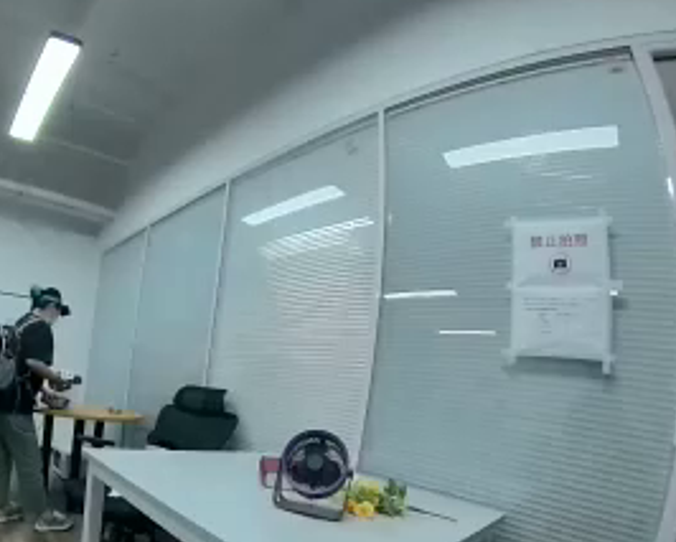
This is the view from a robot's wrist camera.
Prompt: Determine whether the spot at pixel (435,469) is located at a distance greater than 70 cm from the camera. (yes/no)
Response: Yes

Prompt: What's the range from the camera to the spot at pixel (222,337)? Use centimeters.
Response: The camera sees the spot at pixel (222,337) at a depth of 226.2 cm.

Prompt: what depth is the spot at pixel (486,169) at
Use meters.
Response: The spot at pixel (486,169) is at a depth of 1.690 m.

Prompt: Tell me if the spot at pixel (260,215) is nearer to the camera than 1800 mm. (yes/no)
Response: No

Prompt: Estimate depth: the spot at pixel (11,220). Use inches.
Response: The distance between the lens and the spot at pixel (11,220) is 127.5 in.

